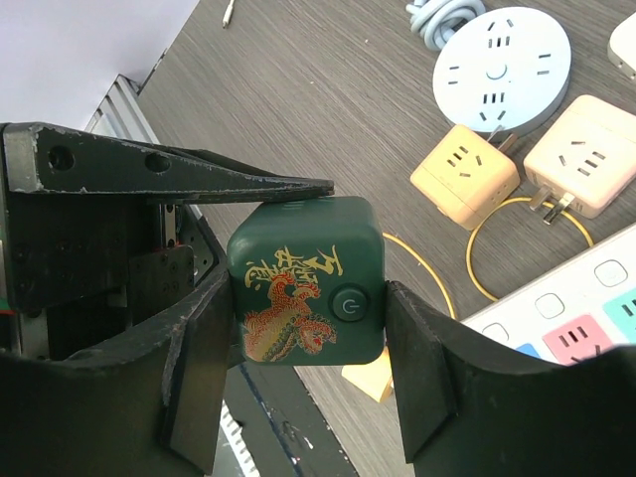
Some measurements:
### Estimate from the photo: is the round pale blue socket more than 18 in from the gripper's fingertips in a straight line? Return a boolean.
False

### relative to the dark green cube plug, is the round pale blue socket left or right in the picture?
Right

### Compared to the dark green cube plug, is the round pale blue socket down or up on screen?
Up

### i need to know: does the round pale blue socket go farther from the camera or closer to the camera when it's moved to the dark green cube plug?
Closer

